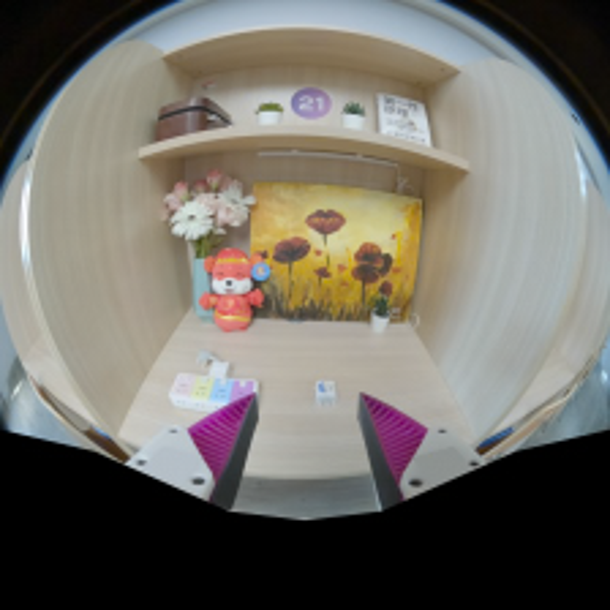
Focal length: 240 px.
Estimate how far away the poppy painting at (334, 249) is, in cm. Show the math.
Actual size ≈ 43.3 cm
Opposite edges: (331, 320), (337, 186)
Apparent size = √((337 - 331)² + (320 - 186)²) = 134 px
Depth = focal length · actual size / apparent size = 240 · 43.3 / 134 = 77.6 cm
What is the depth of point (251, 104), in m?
0.532
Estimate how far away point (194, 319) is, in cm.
78.2
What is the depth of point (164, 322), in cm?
65.4
